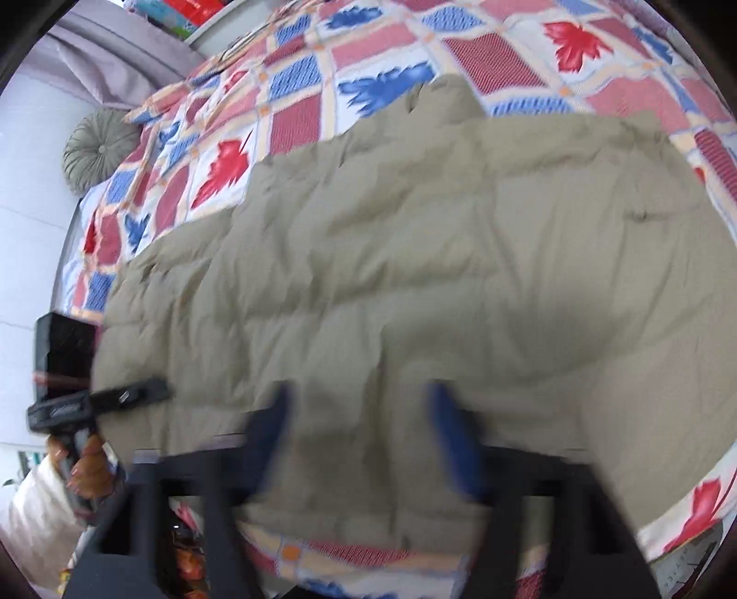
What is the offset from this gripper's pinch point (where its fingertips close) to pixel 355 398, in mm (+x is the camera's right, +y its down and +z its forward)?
(-4, 6, 13)

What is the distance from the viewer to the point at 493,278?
12.6 centimetres

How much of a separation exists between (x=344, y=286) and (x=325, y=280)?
0.51 inches

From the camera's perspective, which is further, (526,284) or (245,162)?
(245,162)

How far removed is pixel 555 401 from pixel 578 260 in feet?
0.219

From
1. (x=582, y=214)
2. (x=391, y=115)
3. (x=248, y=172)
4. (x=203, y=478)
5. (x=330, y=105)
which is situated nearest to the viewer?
(x=203, y=478)

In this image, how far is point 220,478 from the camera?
0.062 meters

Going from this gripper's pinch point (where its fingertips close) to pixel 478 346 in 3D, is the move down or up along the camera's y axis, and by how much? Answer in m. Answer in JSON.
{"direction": "up", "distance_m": 0.022}

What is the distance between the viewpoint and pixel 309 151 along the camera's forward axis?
245mm

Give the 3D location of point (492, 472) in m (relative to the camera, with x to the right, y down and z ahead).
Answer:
(0.037, 0.044, 0.065)

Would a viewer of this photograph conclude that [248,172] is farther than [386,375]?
Yes

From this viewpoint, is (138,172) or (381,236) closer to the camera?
(381,236)

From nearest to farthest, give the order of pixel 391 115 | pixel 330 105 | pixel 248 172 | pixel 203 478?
pixel 203 478 < pixel 391 115 < pixel 330 105 < pixel 248 172

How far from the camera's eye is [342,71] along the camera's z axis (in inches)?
12.72

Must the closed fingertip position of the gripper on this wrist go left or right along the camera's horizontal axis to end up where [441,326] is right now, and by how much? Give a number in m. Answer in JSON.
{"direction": "right", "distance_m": 0.038}

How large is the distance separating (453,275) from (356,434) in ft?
0.310

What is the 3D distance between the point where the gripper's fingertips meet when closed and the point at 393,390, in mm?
18

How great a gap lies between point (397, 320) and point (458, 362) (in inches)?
1.45

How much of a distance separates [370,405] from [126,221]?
70.6 cm

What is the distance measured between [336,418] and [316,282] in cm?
7.8

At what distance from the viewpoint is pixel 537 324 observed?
11.3 centimetres

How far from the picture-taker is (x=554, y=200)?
0.117 m

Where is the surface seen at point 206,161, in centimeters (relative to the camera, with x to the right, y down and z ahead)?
(-28.4, -28.2, 41.0)

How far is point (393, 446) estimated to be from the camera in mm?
133

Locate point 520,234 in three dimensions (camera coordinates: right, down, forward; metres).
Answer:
(0.080, -0.040, 0.122)

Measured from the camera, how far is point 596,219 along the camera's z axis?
0.101 metres

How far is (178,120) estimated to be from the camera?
19.53 inches
